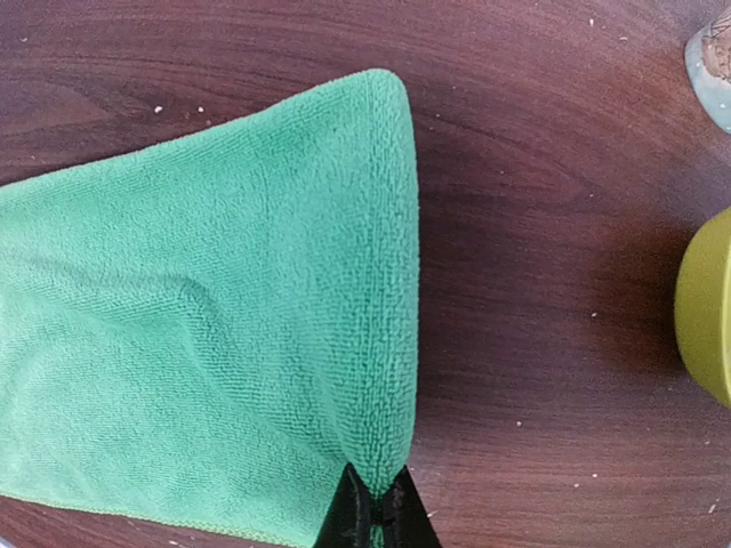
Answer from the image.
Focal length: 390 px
Could you estimate how far the surface at (x=300, y=194) is from the camera? Reply in plain English. Answer: 113 mm, roughly.
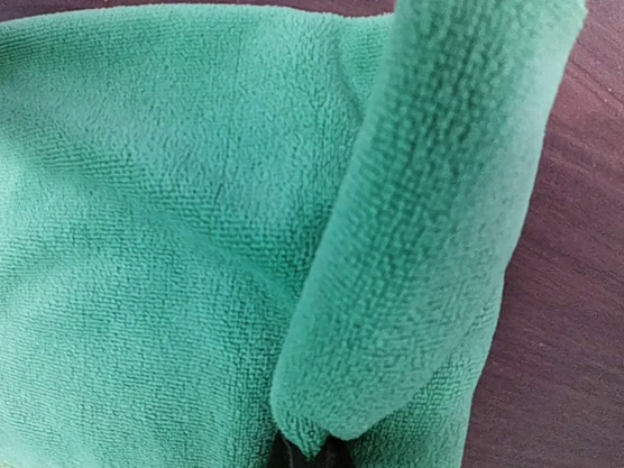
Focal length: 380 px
Could you estimate how far the surface at (x=115, y=392) is from the camera? Reply in plain English. Answer: 88 mm, roughly.
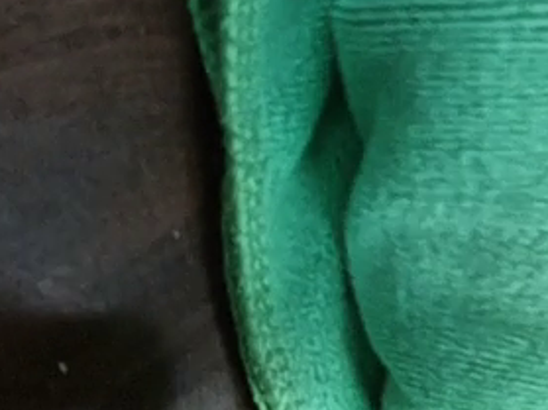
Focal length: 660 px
Could you estimate how far the surface at (x=440, y=265) is from the camera? Reply in plain English. Answer: 95 mm, roughly.
